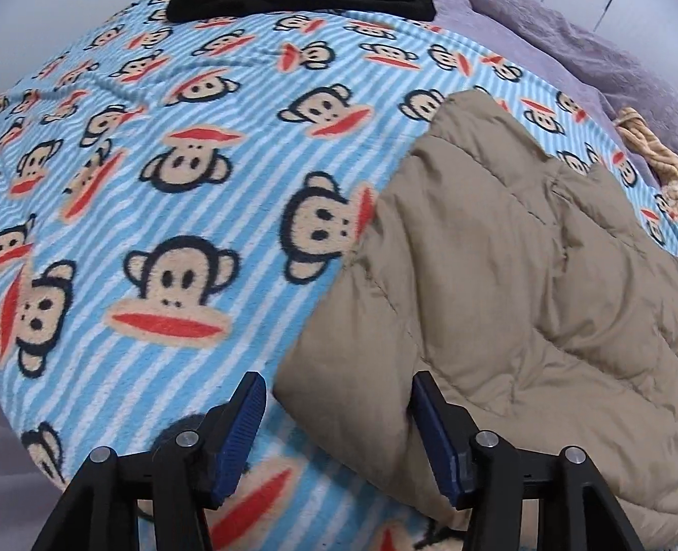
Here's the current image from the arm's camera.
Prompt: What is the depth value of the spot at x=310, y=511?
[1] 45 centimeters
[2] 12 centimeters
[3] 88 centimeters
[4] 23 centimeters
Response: 2

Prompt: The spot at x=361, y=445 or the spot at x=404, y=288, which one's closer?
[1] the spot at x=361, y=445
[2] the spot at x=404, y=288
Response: 1

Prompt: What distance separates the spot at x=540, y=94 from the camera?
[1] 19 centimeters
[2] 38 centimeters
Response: 2

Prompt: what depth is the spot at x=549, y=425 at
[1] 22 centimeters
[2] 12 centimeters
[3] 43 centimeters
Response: 2

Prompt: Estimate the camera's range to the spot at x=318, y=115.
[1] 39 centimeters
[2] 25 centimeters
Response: 2

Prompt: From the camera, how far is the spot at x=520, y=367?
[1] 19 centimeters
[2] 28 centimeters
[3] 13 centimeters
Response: 3

